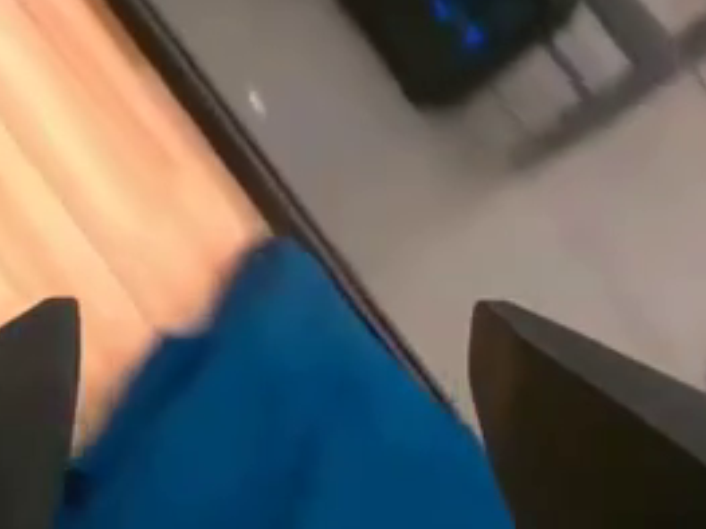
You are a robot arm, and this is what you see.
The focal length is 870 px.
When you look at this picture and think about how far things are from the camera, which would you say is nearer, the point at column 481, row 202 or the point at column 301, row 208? The point at column 301, row 208.
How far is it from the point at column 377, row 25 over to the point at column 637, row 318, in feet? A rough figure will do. Roughly 4 feet.
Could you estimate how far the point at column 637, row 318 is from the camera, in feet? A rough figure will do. Roughly 9 feet.
